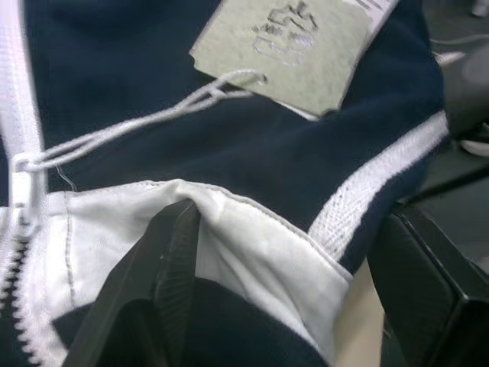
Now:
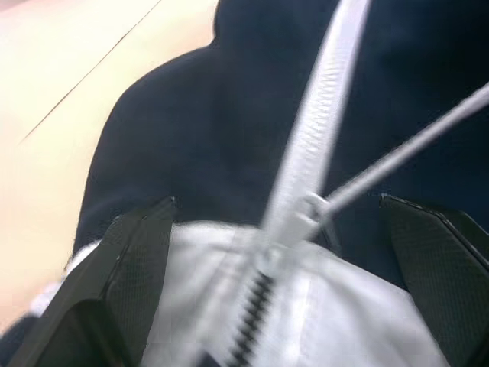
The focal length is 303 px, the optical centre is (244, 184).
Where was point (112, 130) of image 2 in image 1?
out of view
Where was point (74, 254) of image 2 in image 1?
out of view
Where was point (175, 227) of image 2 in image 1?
out of view
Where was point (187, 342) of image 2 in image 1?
out of view
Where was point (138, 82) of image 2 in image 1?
out of view
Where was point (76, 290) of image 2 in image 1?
on the gripper
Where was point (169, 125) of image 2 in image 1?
out of view
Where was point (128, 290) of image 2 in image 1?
on the gripper
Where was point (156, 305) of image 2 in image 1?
out of view
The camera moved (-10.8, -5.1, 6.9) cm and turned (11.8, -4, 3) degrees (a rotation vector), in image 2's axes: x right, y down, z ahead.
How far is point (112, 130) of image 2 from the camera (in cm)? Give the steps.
Same point in image 1: out of view, so can't triangulate
Depth ~ 12.3 cm
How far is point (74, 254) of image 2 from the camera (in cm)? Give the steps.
Same point in image 1: out of view, so can't triangulate
Depth ~ 9.6 cm
